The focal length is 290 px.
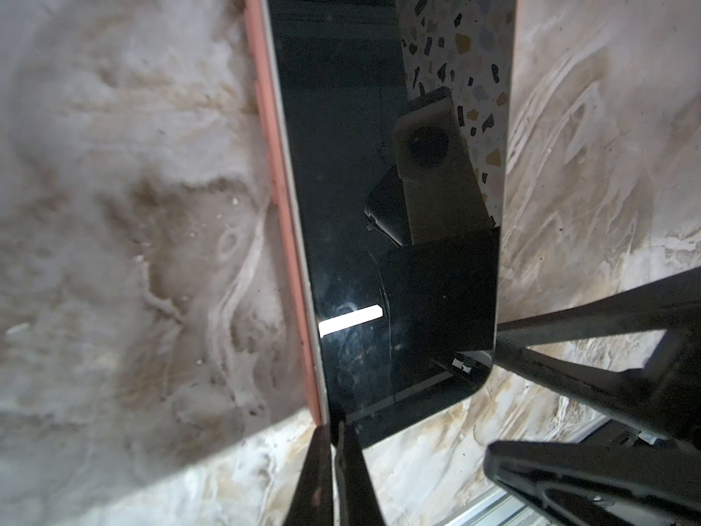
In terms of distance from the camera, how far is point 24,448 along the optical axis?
0.07 metres

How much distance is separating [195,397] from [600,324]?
13.7 centimetres

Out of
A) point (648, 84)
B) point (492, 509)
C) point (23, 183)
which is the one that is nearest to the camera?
point (23, 183)

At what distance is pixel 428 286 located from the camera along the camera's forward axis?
10.2 cm

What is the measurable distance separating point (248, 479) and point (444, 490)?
0.385 ft

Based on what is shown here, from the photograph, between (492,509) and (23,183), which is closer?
(23,183)

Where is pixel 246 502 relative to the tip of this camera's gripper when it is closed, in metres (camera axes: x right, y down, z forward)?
(-0.034, 0.028, 0.013)

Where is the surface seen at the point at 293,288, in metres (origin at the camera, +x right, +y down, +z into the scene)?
(-0.018, 0.008, 0.091)

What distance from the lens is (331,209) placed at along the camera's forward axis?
0.08 m

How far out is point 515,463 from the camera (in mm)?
81

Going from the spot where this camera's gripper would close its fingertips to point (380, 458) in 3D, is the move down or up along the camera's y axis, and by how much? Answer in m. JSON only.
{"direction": "down", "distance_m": 0.028}

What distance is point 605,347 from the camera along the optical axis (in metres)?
0.20

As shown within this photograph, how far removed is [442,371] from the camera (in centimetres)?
11.3

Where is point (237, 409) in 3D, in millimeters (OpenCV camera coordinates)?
(-37, 45, 94)

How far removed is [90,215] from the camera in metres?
0.07

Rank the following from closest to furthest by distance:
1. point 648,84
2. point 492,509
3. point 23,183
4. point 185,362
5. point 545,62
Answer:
point 23,183
point 185,362
point 545,62
point 648,84
point 492,509

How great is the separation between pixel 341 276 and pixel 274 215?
25 mm

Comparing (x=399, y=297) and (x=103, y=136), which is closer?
(x=103, y=136)

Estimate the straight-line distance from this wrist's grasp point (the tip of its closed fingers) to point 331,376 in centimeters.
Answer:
2.1

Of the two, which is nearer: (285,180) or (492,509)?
(285,180)

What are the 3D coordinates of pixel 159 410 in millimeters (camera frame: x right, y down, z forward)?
(-56, 40, 82)

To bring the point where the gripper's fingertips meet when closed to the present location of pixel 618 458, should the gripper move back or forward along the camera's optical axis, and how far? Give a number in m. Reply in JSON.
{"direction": "back", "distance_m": 0.019}

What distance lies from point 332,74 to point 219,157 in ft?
0.11

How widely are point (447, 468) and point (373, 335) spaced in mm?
113

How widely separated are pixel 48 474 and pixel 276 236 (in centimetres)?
8.5

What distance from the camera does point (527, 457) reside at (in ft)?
0.26

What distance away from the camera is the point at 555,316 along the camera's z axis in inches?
4.46
